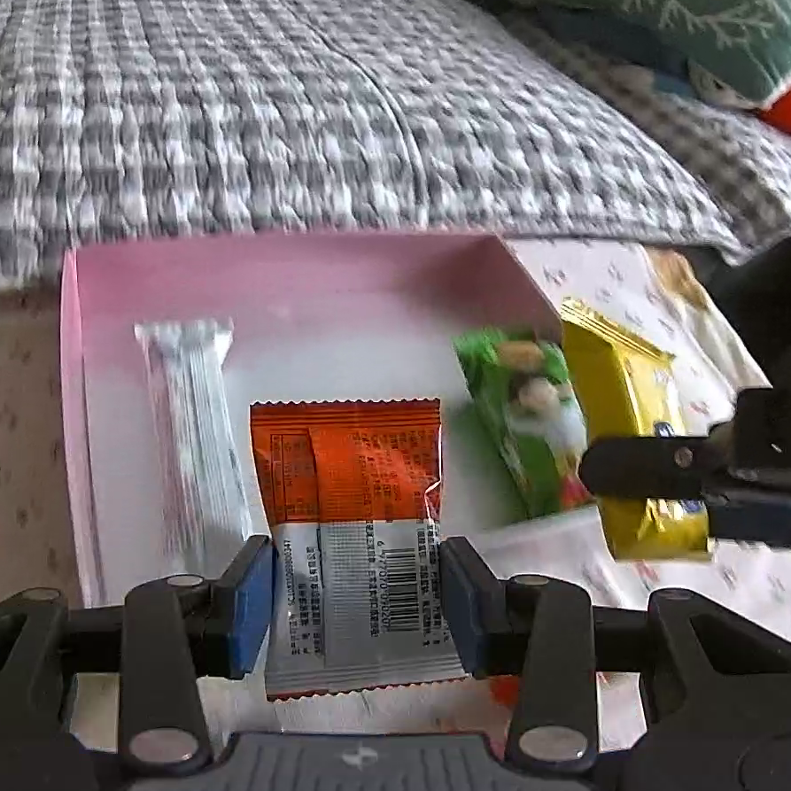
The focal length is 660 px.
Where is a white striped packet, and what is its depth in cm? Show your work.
Location: (195, 436)
Edges: (159, 452), (234, 442)
Size in the image = √((234 - 159)² + (452 - 442)²) = 76 px
Actual size ≈ 3.1 cm
Distance = focal length × actual size / size in the image = 660 × 3.1 / 76 = 26.9 cm
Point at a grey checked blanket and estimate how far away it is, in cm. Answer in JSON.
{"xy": [186, 90], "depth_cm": 37.9}
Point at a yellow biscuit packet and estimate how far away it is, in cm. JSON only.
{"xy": [629, 418], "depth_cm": 19.4}
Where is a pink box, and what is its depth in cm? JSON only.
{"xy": [275, 276], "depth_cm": 35.5}
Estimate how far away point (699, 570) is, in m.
0.299
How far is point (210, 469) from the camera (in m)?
0.252
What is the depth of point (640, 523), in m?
0.177
